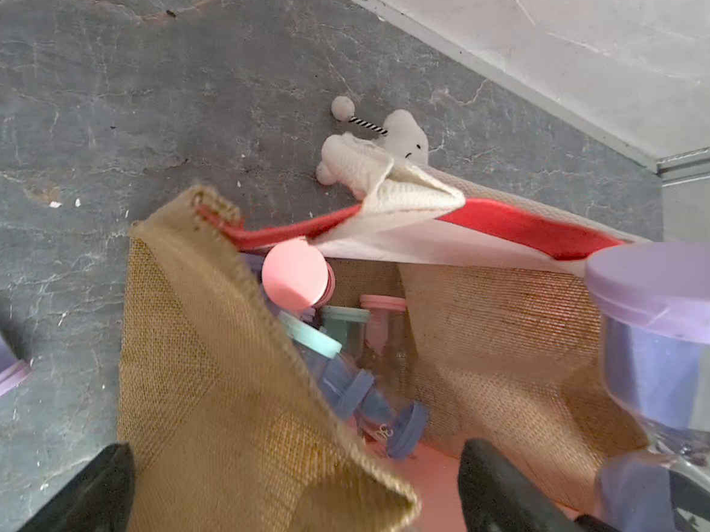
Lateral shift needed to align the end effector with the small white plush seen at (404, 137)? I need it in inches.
right by 4.0 inches
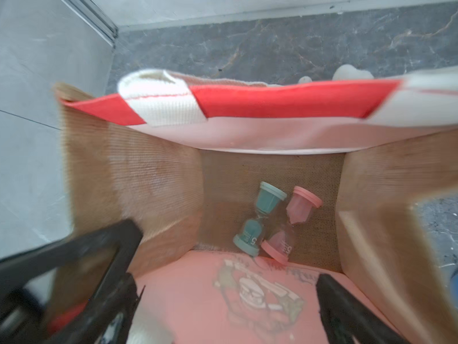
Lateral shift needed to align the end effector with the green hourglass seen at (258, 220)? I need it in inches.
right by 1.8 inches
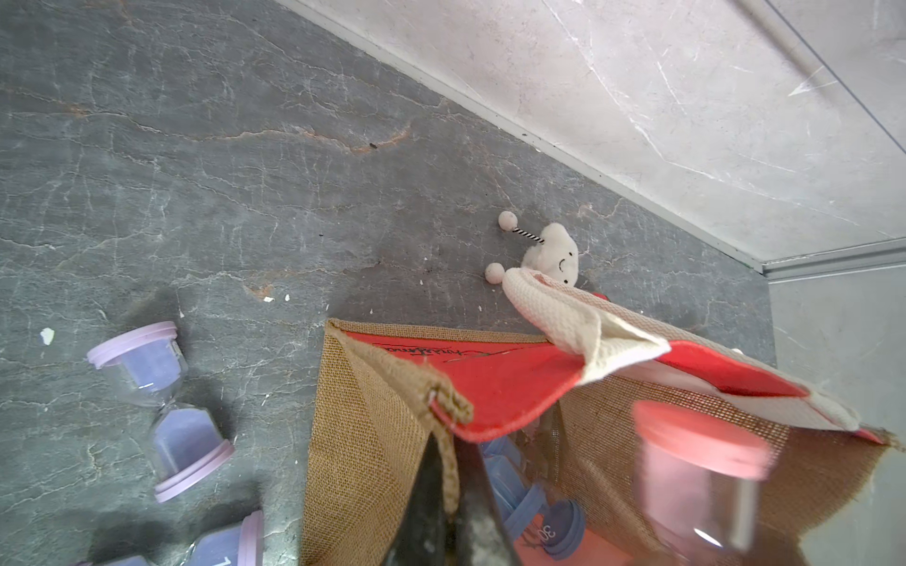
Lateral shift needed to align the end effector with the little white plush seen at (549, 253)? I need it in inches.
right by 4.3 inches
